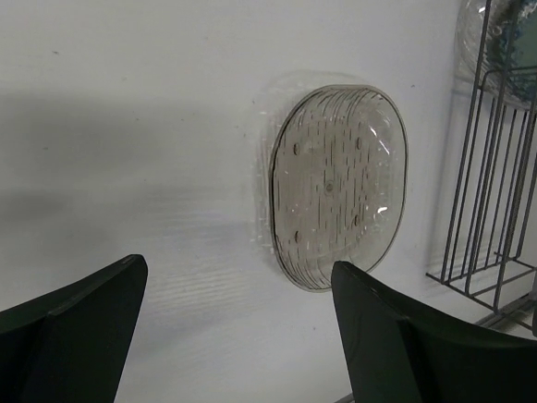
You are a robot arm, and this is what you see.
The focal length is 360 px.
Q1. Robot, how far are your fingertips from the beige plate at column 339, row 181?
A1. 6.1 inches

